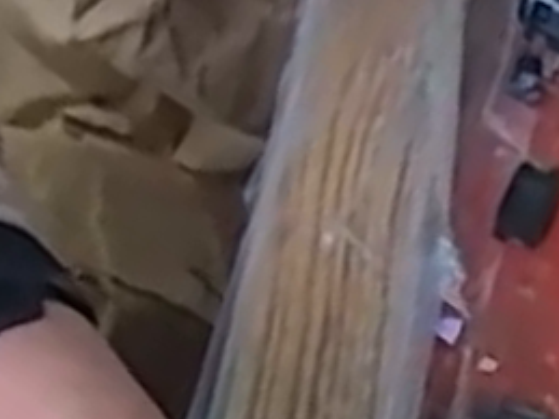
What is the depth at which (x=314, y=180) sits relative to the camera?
387 mm

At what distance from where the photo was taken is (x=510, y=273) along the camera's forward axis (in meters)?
0.382

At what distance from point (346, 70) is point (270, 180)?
0.129 ft

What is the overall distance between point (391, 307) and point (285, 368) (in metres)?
0.029

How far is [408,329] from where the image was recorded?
36.2 centimetres

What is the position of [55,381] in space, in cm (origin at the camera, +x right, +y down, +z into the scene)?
(-4.2, 3.3, 30.1)

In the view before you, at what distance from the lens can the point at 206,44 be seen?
0.856 m

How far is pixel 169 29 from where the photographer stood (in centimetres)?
82.4

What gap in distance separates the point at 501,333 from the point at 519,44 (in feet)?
0.289

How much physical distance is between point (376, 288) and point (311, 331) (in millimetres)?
19

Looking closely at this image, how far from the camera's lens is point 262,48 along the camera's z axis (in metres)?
0.867

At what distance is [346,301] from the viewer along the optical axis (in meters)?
0.367

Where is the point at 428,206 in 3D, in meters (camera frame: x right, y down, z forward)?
(0.036, -0.001, 0.376)

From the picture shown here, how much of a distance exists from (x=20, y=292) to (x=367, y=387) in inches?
3.31

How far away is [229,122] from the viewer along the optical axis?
0.953m

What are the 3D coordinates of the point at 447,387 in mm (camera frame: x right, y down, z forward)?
(40, 42, 369)

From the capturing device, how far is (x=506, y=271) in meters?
0.382

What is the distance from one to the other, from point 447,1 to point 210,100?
0.489 m
